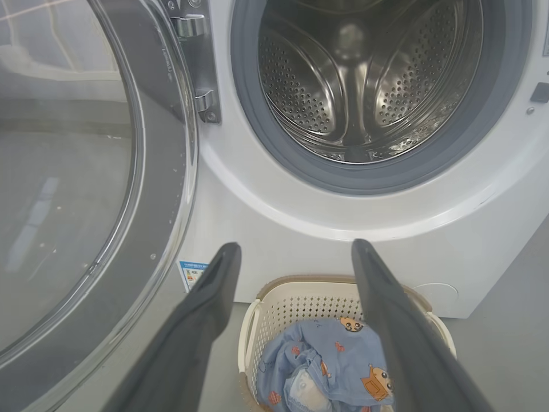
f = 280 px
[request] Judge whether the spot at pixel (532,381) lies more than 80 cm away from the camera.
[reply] no
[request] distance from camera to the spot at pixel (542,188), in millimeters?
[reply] Approximately 337 mm.
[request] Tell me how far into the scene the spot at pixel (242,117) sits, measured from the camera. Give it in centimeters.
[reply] Approximately 34.6 cm.
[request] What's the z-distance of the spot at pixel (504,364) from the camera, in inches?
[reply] About 18.8 in from the camera.
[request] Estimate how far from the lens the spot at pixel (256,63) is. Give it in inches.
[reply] It's roughly 12.1 in from the lens.
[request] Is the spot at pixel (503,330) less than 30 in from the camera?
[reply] yes
